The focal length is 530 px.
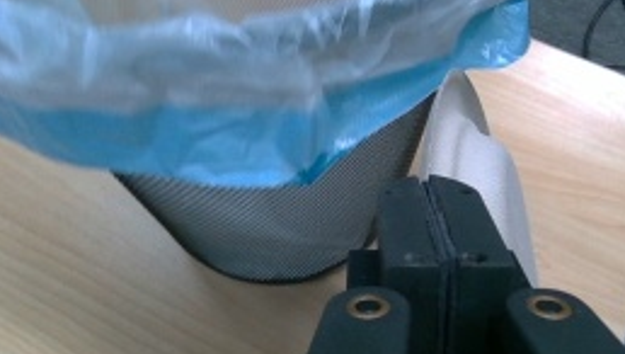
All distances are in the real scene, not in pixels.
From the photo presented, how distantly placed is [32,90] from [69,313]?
28.3 centimetres

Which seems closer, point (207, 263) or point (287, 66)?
point (287, 66)

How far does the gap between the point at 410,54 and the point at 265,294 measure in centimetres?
26.3

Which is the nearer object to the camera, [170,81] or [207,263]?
[170,81]

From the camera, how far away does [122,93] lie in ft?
0.47

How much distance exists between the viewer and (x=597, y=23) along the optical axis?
1263mm

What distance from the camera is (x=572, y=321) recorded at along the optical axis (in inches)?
2.54

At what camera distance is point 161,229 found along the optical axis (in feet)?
1.35

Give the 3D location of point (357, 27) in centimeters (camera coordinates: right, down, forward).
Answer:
(1.3, -4.0, 14.4)

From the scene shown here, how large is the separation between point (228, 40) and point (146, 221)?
1.002ft

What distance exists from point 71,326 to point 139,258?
0.06 meters

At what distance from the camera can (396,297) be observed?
7.4cm

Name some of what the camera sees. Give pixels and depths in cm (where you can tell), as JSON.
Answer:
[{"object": "bin", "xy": [265, 217], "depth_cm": 28.8}, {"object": "plate", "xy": [478, 161]}]

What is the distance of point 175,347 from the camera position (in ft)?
1.21

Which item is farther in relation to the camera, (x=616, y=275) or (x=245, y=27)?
(x=616, y=275)

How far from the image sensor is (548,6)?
1299mm

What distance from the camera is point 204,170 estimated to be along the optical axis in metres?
0.16

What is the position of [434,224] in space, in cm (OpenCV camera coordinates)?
(2.2, 0.9, 9.3)
